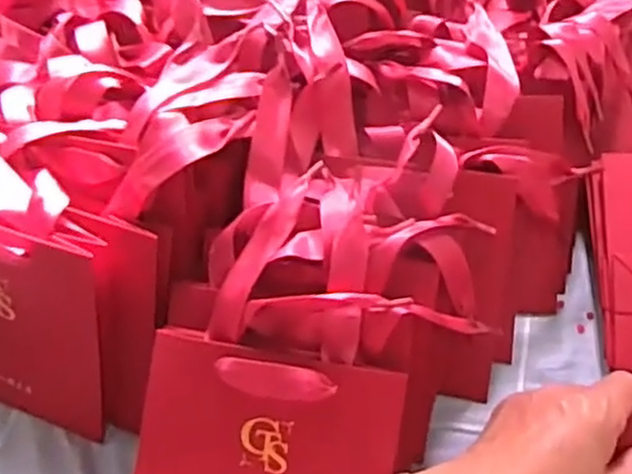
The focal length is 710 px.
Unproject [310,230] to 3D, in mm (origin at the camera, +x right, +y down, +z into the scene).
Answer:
(-1, -4, 392)

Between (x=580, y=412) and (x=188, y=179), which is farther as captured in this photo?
(x=188, y=179)

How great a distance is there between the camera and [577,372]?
428mm

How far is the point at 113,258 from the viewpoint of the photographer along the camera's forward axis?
0.39 m

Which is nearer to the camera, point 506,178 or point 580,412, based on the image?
point 580,412

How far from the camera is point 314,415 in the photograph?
38.3cm

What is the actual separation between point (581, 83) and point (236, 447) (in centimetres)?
30.3

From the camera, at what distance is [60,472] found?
436 mm

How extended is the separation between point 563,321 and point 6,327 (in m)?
0.34

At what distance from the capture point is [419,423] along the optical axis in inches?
16.28

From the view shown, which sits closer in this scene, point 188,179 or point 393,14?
point 188,179

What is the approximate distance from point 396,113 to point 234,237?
0.433ft

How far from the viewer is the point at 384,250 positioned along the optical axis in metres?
0.39

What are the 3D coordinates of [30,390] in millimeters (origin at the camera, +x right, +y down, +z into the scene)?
(-173, 94, 453)

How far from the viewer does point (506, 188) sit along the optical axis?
40.4 cm

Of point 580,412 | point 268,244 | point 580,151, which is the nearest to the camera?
point 580,412

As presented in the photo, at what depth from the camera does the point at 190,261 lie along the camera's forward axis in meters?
0.42

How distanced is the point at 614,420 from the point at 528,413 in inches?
1.67

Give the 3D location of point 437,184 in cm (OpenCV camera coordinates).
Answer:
(7.1, -3.0, 40.2)

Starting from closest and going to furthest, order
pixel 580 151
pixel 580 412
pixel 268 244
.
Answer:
1. pixel 580 412
2. pixel 268 244
3. pixel 580 151

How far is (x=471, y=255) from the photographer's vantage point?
0.41 meters

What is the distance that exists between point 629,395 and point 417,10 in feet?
1.01

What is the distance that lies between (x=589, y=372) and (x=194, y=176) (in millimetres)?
266
